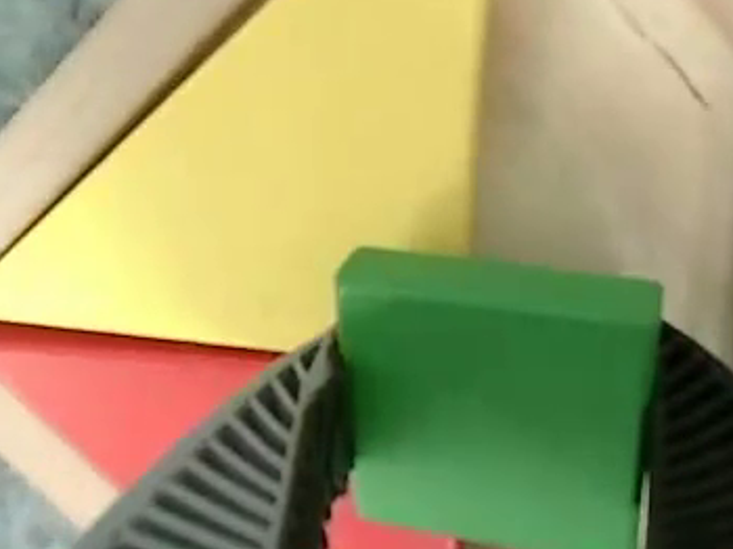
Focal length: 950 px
Find the distance between the spot at column 516, row 53 and the camera. (in metres) A rough figure will do. Just the number.

0.11

How far is the spot at column 595, row 476 from where the picture was taken, in metres? A rough figure will do. Just the number.

0.11

How far is the spot at column 654, row 438 from me, looking through this camera, in metres? A rough figure will do. Just the number.

0.10

Could you estimate how far the spot at column 667, row 30 is from the camera, in metres? A rough figure will do. Just the number.

0.11

How far off is the spot at column 547, row 32 from whoever took this picture, in metres? A rough figure will do. Just the number.

0.11

